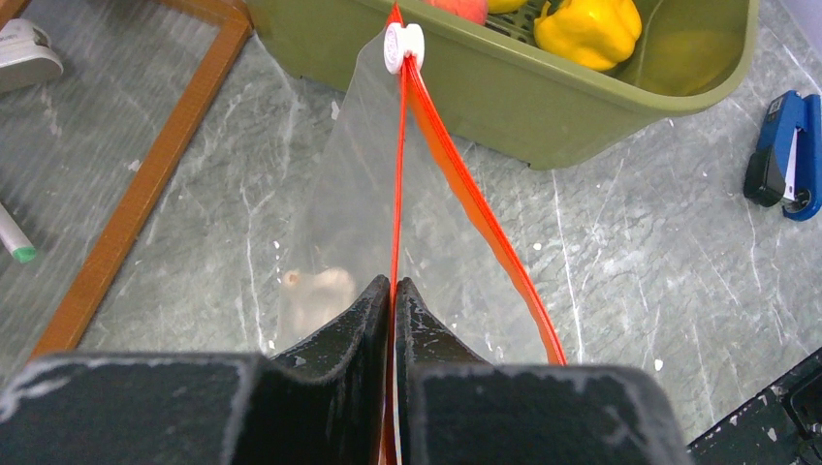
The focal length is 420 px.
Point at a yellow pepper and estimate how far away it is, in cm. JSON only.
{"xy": [589, 33], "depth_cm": 36.7}
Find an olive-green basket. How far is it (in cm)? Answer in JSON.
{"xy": [543, 108], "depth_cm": 29.4}
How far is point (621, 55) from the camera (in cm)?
38.0
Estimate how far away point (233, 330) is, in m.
0.334
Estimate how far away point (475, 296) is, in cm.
37.6
